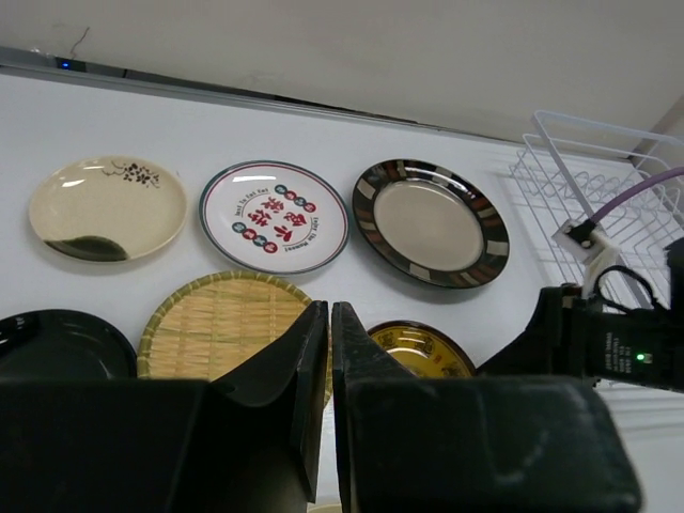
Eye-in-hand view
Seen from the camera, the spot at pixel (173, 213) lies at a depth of 0.47 meters.
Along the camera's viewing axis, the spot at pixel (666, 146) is 0.84 meters out.
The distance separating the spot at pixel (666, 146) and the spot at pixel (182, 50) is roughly 0.93 meters.
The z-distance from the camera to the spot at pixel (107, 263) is 0.42 meters.
